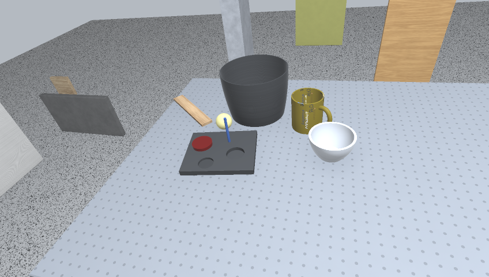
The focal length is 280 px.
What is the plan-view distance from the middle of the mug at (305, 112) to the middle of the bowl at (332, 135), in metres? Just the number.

0.110

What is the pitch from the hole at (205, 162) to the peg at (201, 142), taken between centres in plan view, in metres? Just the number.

0.062

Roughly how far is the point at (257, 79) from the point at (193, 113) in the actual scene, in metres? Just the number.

0.196

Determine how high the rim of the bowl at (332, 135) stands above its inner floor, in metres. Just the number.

0.048

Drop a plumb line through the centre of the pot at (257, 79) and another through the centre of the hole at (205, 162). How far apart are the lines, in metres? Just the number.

0.226

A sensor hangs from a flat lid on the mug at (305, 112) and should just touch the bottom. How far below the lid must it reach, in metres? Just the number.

0.078

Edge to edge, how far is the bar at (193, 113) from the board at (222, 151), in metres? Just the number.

0.039

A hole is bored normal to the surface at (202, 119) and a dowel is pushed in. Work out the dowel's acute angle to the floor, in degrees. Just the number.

90

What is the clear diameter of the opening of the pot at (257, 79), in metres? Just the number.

0.160

